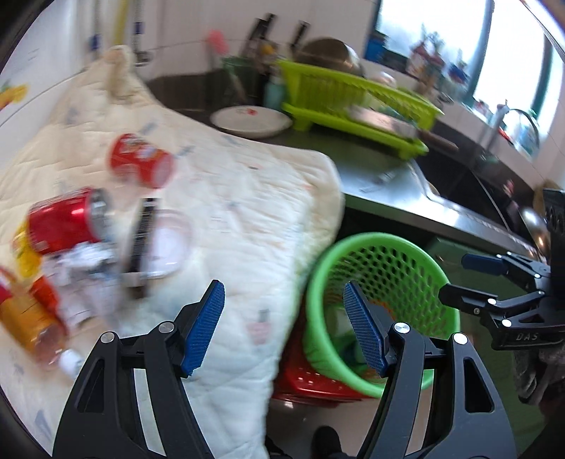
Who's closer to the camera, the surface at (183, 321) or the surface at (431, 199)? The surface at (183, 321), it seems.
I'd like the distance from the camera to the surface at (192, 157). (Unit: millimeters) The depth is 361 millimetres.
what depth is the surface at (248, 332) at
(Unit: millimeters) Roughly 191 millimetres from the viewpoint.
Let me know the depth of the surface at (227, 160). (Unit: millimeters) Approximately 367 millimetres.
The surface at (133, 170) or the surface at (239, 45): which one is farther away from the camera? I think the surface at (239, 45).
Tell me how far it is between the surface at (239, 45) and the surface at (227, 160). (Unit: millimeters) approx 599 millimetres
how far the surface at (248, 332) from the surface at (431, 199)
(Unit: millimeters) Approximately 459 millimetres.
